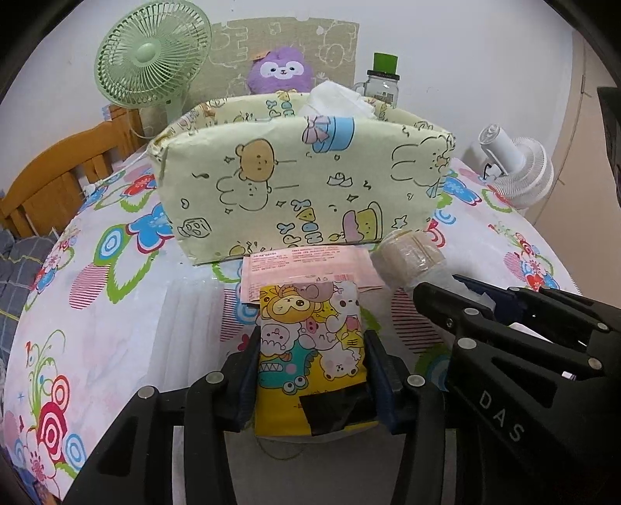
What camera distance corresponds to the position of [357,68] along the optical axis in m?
0.44

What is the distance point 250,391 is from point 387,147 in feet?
0.47

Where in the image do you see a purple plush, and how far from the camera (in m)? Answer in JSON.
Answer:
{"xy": [281, 69], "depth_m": 0.358}

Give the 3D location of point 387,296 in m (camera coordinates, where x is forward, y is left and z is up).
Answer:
(0.156, -0.051, -0.017)

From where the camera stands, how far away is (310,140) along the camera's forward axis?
0.11 meters

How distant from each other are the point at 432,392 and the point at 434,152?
0.14 meters

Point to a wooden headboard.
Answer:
[51,187]

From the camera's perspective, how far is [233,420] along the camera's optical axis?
0.06m

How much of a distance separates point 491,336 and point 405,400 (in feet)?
0.13

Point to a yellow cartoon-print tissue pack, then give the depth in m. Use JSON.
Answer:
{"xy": [306, 310], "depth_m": 0.111}

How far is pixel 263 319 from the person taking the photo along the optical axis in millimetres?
108

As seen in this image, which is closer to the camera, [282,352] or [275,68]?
[282,352]

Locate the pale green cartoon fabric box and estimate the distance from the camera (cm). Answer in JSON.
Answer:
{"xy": [295, 187], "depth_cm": 13.1}

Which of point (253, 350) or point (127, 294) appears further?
point (127, 294)

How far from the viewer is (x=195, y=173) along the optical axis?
10.7 cm

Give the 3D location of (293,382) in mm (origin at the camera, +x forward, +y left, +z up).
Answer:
(90, 8, -45)

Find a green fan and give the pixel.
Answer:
(151, 58)

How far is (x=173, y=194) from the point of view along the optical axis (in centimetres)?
11.3

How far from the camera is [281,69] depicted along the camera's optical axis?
14.10 inches

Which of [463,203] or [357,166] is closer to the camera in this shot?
[357,166]

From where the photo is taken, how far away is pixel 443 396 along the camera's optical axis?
6.3 centimetres

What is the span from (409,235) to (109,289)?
24.0 centimetres
